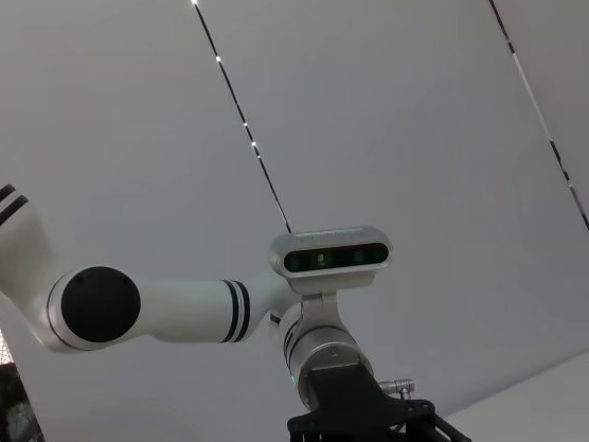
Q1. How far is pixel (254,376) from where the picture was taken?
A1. From the viewpoint of this photo, pixel (254,376) is 0.918 metres away.

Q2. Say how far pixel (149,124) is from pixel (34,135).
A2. The 3D distance between pixel (149,124) and pixel (34,135) comes to 0.156 metres.

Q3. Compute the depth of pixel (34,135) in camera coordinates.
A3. The photo places pixel (34,135) at a depth of 0.895 metres.

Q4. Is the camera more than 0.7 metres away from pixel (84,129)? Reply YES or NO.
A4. YES

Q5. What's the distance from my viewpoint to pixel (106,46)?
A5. From where the picture was taken, pixel (106,46) is about 0.905 metres away.

